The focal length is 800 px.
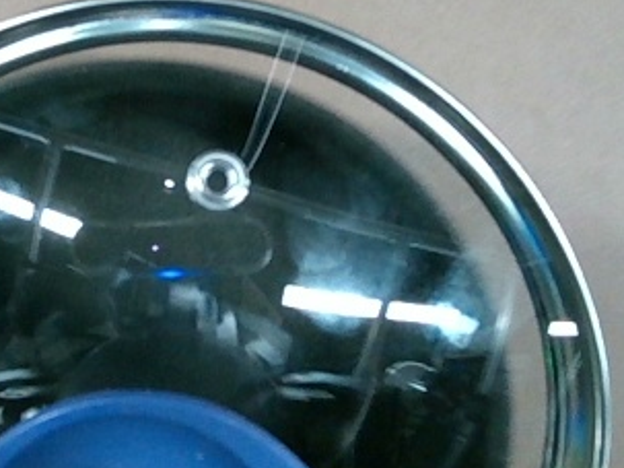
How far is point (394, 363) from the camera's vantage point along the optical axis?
20.8cm

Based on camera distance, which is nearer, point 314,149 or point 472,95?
point 314,149

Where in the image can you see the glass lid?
[163,236]

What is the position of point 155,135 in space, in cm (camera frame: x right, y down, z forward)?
(-4.0, -2.5, 20.0)

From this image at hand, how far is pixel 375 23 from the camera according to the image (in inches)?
10.12

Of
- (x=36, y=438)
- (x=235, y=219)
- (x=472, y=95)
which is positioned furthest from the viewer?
(x=472, y=95)

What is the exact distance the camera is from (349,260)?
0.206 metres

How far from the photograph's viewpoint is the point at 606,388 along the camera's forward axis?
202 mm

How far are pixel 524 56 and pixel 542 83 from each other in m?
0.011

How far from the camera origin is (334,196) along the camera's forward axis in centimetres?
20.7

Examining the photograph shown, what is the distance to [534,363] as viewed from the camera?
0.210m

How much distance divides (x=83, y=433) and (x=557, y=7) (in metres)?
0.208

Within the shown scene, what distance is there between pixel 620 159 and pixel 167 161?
0.159m

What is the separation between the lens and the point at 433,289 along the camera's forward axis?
0.682 ft

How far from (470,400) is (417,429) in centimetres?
1.5

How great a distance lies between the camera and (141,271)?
20.1 centimetres

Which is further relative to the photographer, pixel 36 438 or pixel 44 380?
pixel 44 380

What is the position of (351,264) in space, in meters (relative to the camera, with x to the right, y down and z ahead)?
(0.009, 0.008, 0.207)
